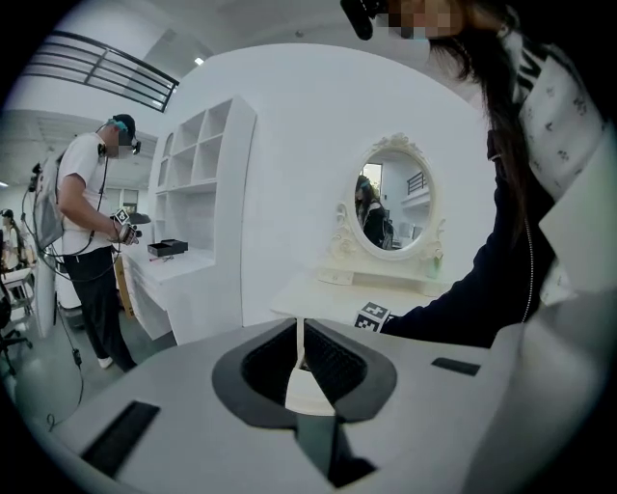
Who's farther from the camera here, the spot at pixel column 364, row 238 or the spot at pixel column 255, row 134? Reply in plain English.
The spot at pixel column 255, row 134 is the farther one.
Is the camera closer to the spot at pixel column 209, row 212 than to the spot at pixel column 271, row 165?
no
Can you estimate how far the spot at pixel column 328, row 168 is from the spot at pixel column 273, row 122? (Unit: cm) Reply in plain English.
Roughly 57.1 centimeters in a straight line.
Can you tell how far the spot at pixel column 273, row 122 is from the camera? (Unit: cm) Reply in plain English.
It's about 83.4 centimeters away.
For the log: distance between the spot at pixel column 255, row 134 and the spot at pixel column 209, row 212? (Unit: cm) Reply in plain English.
71.8 centimeters or so.
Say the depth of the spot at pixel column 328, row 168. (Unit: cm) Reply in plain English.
About 76.4 centimeters from the camera.
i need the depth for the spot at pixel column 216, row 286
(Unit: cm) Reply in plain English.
Estimated at 84.6 centimeters.
